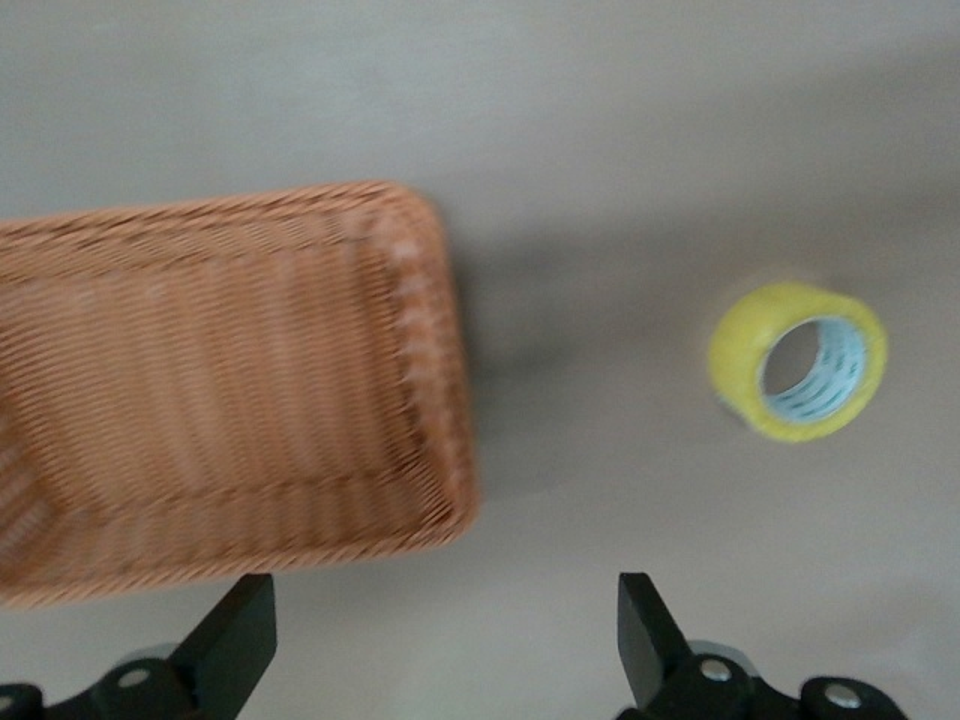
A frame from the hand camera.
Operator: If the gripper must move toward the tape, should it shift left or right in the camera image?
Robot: Right
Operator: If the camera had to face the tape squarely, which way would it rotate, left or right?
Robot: Right
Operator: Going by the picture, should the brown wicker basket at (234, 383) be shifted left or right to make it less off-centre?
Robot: Right
